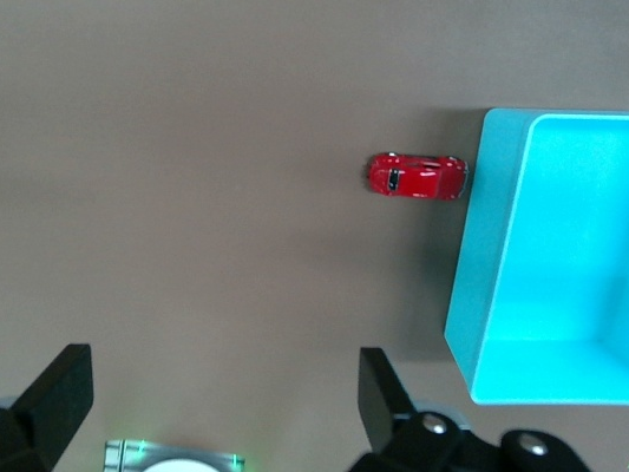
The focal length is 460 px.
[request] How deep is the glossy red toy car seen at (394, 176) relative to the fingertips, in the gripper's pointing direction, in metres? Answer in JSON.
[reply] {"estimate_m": 0.330}
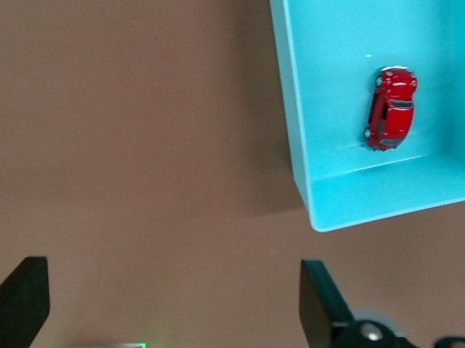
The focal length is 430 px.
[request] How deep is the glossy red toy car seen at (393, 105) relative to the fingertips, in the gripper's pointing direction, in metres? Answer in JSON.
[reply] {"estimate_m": 0.354}
